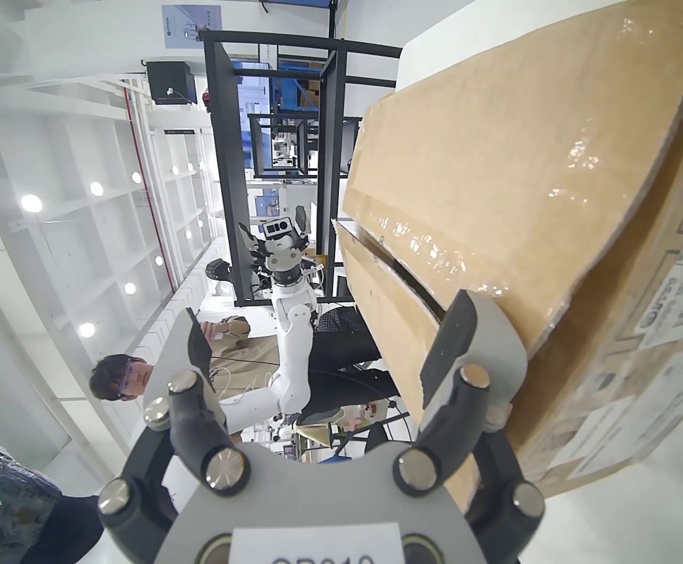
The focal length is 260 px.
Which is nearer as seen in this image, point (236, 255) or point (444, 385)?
point (444, 385)

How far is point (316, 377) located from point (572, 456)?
36.99 inches

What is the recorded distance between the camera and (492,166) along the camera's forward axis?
9.7 cm

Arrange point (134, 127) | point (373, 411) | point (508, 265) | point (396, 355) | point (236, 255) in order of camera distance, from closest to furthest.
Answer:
1. point (508, 265)
2. point (396, 355)
3. point (236, 255)
4. point (373, 411)
5. point (134, 127)

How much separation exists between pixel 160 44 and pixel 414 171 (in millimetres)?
4142

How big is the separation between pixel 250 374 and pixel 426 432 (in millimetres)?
1058

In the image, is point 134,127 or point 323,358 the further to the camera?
point 134,127

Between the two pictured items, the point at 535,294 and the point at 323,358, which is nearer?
the point at 535,294

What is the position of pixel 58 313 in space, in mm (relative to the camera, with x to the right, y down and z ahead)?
(-3447, 320, 3137)

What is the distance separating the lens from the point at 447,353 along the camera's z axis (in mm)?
84

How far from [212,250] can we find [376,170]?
6082 millimetres

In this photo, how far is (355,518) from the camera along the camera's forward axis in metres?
0.049

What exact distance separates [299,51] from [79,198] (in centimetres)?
354.1

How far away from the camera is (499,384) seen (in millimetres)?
73

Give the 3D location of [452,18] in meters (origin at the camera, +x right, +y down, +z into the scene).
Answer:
(0.189, -0.410, 0.345)

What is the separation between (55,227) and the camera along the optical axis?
307.5cm

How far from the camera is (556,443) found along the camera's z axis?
103 mm

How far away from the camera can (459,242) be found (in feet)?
0.370

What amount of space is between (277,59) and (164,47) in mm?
1269

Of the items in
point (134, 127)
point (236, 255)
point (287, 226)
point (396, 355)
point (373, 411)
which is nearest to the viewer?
point (396, 355)

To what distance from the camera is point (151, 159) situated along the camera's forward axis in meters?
4.216

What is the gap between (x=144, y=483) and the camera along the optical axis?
2.49 inches

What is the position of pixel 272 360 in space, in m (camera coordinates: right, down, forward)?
(-0.233, 0.301, 1.050)
